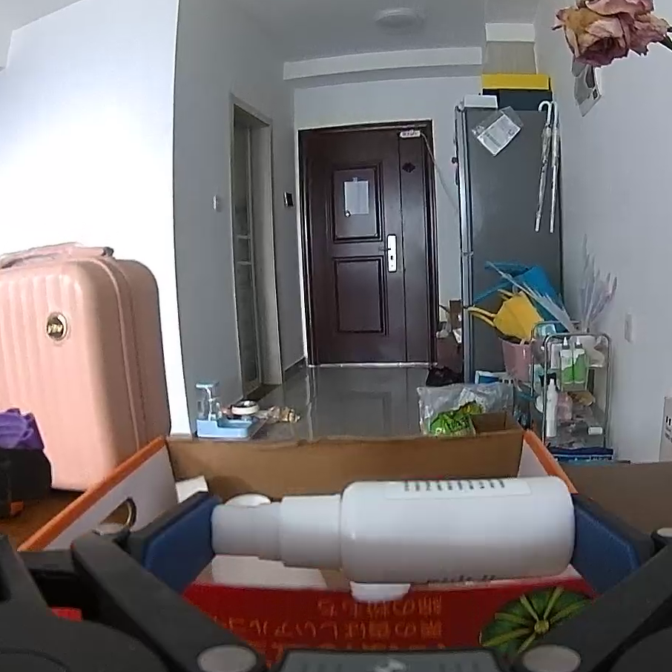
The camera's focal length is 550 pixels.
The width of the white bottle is 24 mm.
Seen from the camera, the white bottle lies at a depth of 123 mm.
